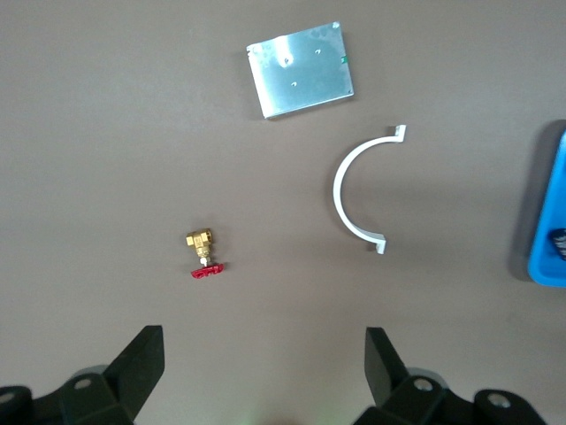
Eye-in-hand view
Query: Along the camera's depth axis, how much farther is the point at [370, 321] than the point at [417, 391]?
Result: 49.5 centimetres.
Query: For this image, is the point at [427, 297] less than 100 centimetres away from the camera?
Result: Yes.
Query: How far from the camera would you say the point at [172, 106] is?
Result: 52.1 centimetres.
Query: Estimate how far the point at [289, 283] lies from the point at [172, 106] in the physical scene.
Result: 34.0 centimetres.
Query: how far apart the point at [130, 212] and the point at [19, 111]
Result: 22.3 centimetres.
